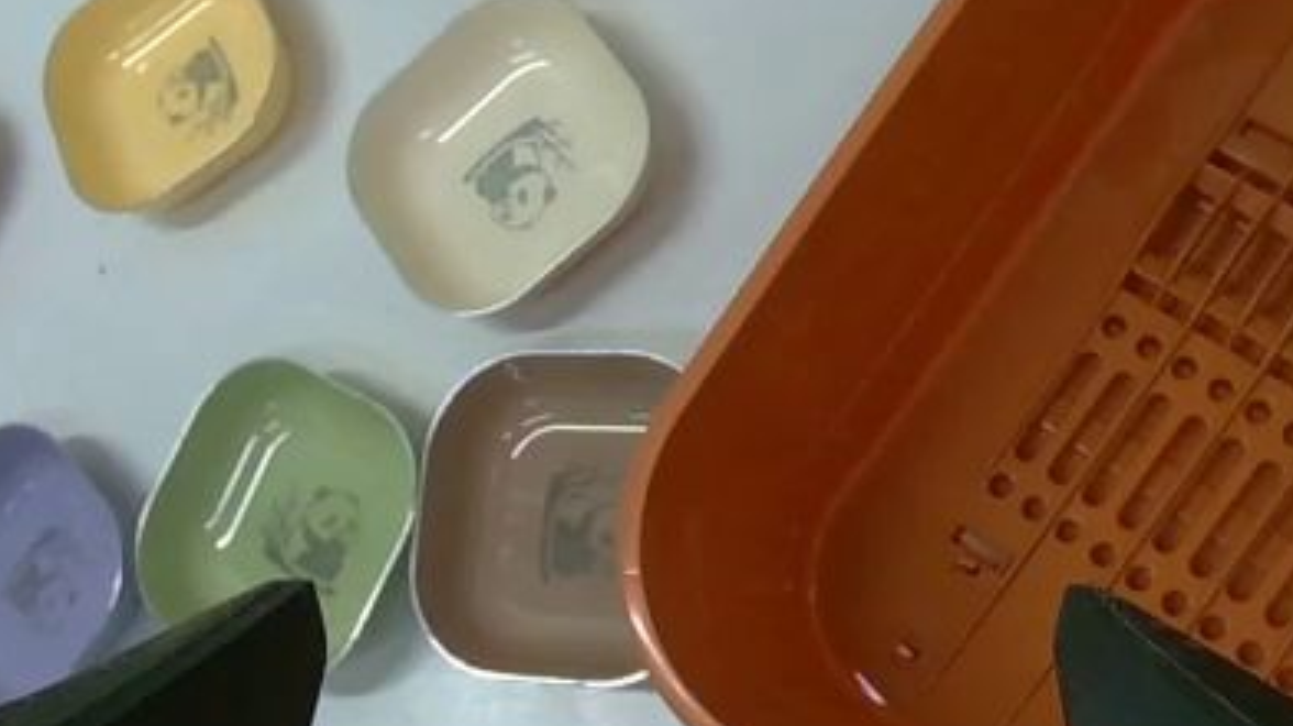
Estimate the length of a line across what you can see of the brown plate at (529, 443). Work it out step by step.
Real size ≈ 14.6 cm
Edges: (521, 679), (557, 354)
Size in pixels = sqrt((557 - 521)^2 + (679 - 354)^2) = 327 px
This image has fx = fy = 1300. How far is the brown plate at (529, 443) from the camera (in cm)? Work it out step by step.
Depth = focal length * real size / size in pixels = 1300 * 14.6 / 327 = 58.0 cm
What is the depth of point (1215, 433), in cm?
49.4
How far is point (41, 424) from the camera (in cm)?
71.2
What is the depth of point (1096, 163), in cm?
52.6
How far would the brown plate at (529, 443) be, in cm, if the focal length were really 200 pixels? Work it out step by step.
Depth = focal length * real size / size in pixels = 200 * 14.6 / 327 = 8.9 cm
